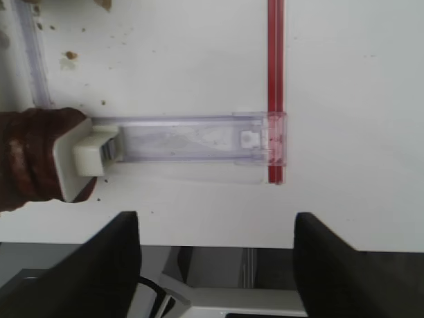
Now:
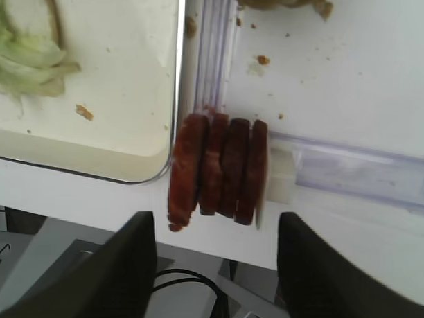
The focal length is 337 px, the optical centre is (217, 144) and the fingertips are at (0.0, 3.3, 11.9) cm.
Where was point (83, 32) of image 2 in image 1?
out of view
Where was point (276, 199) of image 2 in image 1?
[86, 173]
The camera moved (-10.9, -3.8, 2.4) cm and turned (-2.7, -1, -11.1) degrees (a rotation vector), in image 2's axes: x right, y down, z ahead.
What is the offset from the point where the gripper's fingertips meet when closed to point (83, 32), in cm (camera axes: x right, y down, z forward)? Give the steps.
In image 1: out of view, so can't triangulate
Estimated depth ≈ 21.6 cm
Right of the camera = (x - centre x) · depth / focal length = (83 - 217) · 21.6 / 337 = -8.6 cm
Down from the camera = (y - centre y) · depth / focal length = (32 - 144) · 21.6 / 337 = -7.2 cm
From the fingertips = (right, down, depth) - fingertips = (-8.6, -7.2, 21.6) - (0.0, 3.3, 11.9) = (-8.6, -10.5, 9.7) cm
Between the fingers? no
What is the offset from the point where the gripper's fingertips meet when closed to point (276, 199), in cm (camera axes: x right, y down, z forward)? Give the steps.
In image 1: (86, 173)
Lens distortion: small
Without the rotation = (86, 173) rotated by (2.7, 1, 11.1) degrees = (91, 132)
Shift in x = 91 - 276 = -185 px
Pixels from centre = 91 - 217 = -126 px
Depth = (focal length · move right - pixels from centre · move ahead) / shift = (337 · (-10.9) - (-126) · 2.4) / (-185) = (-3673.3 - (-302.4)) / (-185) = -3370.9 / (-185) = 18.2 cm
Right of the camera = (x - centre x) · depth / focal length = (276 - 217) · 18.2 / 337 = 3.2 cm
Down from the camera = (y - centre y) · depth / focal length = (199 - 144) · 18.2 / 337 = 3.0 cm
From the fingertips = (right, down, depth) - fingertips = (3.2, 3.0, 18.2) - (0.0, 3.3, 11.9) = (3.2, -0.3, 6.3) cm
Between the fingers? no
